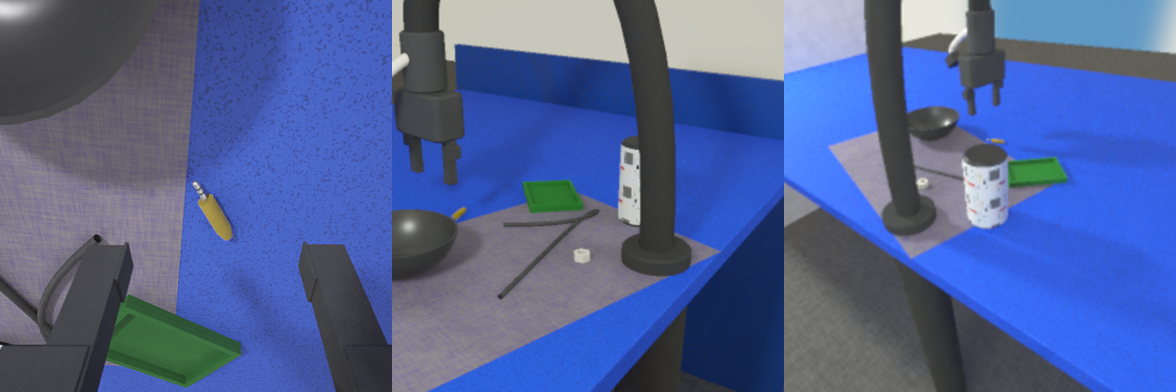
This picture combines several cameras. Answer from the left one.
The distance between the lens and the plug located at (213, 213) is 192 millimeters.
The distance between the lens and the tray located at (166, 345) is 294 millimeters.
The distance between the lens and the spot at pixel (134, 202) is 201 millimeters.
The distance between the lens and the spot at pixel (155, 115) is 167 millimeters.
